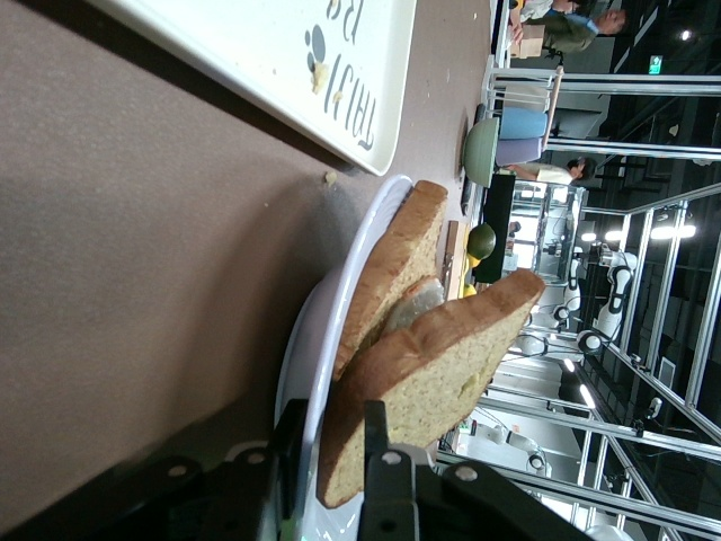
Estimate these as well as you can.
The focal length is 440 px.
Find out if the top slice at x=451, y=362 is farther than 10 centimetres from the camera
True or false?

True

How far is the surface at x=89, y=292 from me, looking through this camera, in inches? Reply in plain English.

The surface at x=89, y=292 sits 3.7 inches from the camera.

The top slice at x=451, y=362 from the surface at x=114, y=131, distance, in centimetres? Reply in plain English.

The direct distance between the top slice at x=451, y=362 and the surface at x=114, y=131 works out to 15.6 centimetres.

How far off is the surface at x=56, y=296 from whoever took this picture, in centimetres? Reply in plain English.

The distance from the camera to the surface at x=56, y=296 is 8.7 centimetres.

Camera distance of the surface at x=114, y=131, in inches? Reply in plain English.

The surface at x=114, y=131 has a depth from the camera of 3.7 inches.

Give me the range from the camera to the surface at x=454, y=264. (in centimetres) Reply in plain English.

The range from the camera to the surface at x=454, y=264 is 84.6 centimetres.

